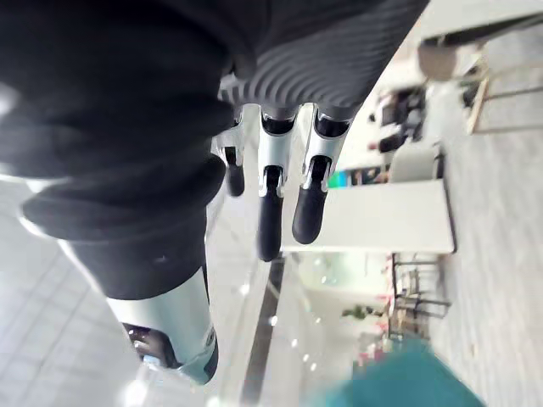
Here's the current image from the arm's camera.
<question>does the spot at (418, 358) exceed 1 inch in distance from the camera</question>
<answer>Yes.</answer>
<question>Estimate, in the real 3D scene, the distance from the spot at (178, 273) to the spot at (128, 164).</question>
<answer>Roughly 1.3 inches.</answer>
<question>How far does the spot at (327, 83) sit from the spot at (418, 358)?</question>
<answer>Roughly 3.2 inches.</answer>
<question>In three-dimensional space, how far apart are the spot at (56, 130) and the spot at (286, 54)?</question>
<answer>Roughly 2.0 inches.</answer>
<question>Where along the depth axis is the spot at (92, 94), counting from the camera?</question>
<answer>Roughly 1.4 inches.</answer>
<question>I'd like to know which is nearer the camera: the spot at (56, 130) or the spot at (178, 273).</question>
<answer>The spot at (56, 130).</answer>
